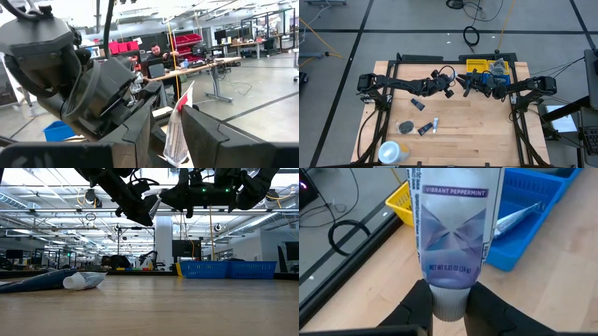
### Of the white toothpaste tube at (454, 202) and the surface at (521, 197), which one is farther from the camera?
The surface at (521, 197)

### Need to know the nearer one: the surface at (375, 181) or the surface at (538, 174).
The surface at (538, 174)

### What's the camera's distance to the surface at (353, 171) (inches)?
Approximately 87.8 in

### checking depth order, the surface at (509, 296) or the surface at (470, 315) nearer the camera?
The surface at (470, 315)

### Is the surface at (440, 216) more distant from the camera than 1.2 in? Yes or no?
Yes

